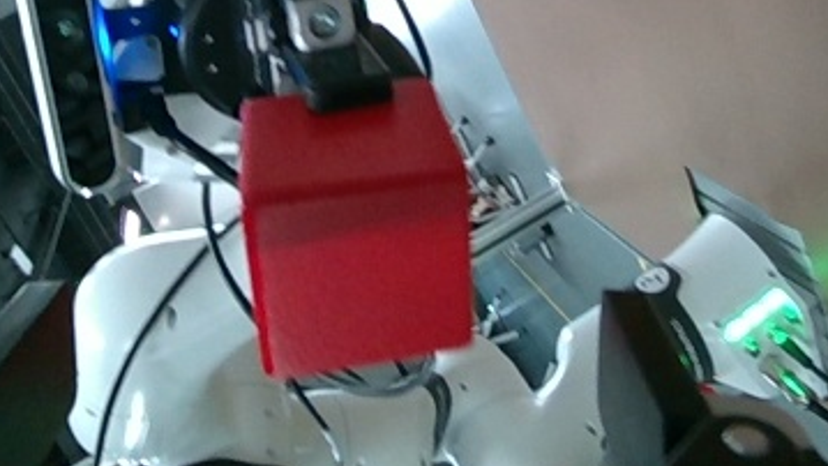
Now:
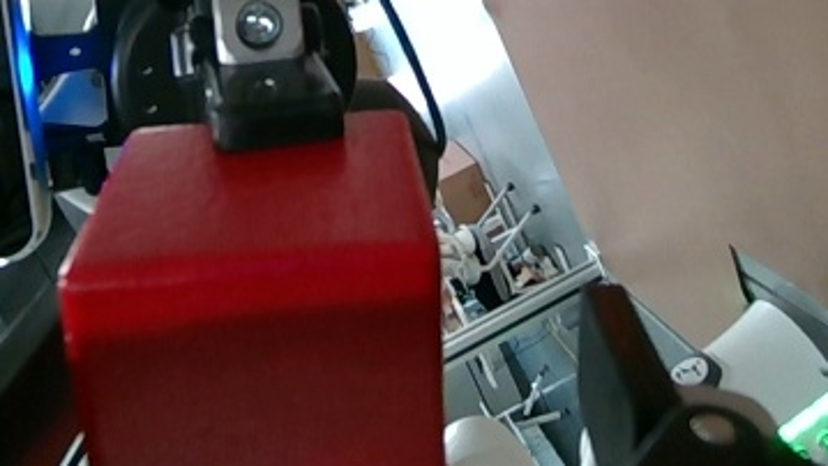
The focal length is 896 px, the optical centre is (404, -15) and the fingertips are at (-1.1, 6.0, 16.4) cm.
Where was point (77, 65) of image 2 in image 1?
[137, 32]
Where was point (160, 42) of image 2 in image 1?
[220, 18]
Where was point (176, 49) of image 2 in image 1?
[251, 31]
